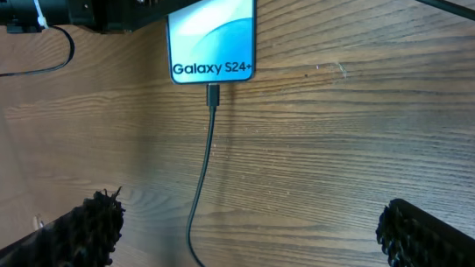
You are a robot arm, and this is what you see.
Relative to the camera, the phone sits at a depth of 255 mm.
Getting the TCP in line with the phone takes 42 mm to the left and 31 mm up.
